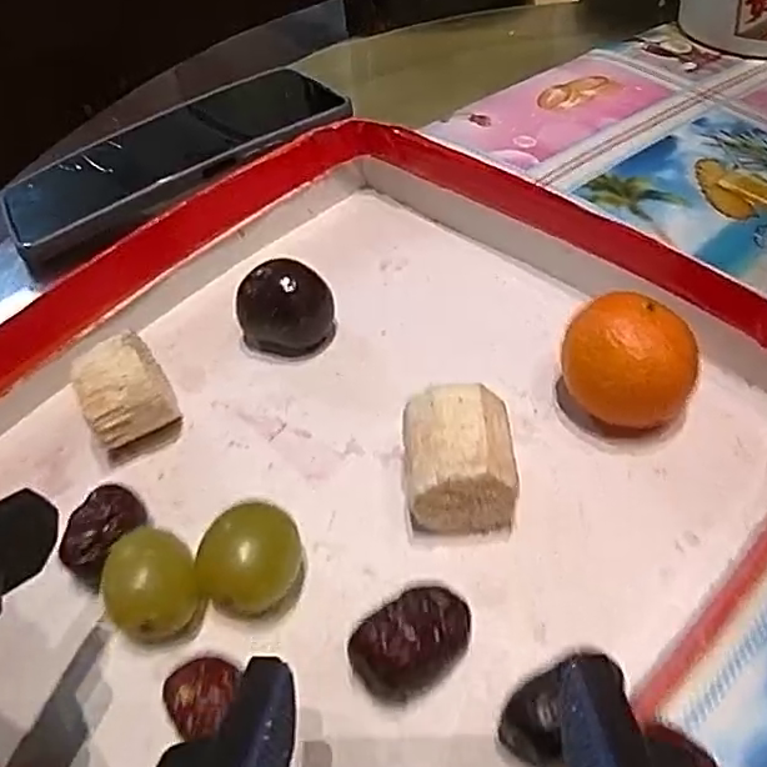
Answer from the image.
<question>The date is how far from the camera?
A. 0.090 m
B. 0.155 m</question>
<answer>B.</answer>
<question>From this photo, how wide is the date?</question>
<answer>0.028 m</answer>
